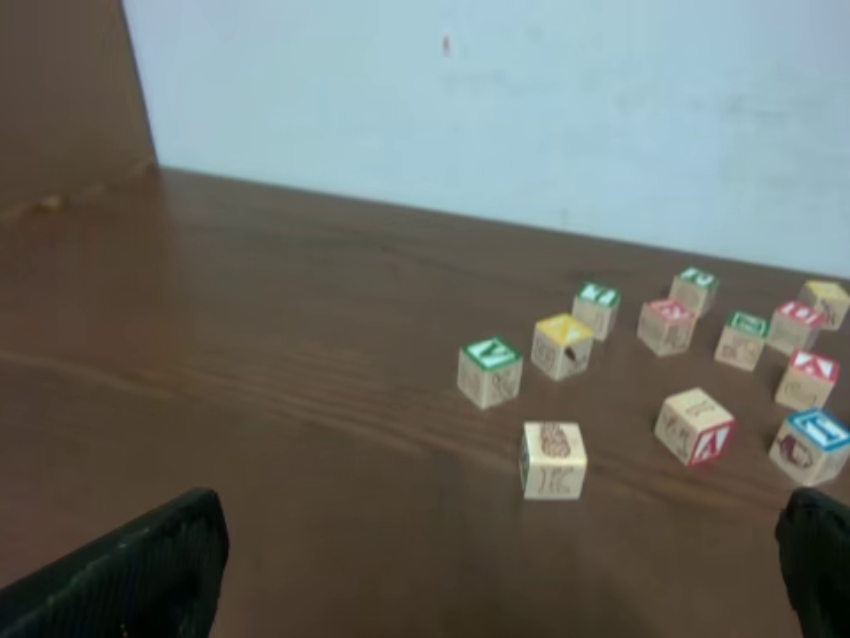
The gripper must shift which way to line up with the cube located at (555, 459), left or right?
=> right
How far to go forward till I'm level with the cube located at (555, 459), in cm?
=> 16.1
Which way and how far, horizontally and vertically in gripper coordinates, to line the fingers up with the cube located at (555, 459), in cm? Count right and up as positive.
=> (3.0, -12.1)
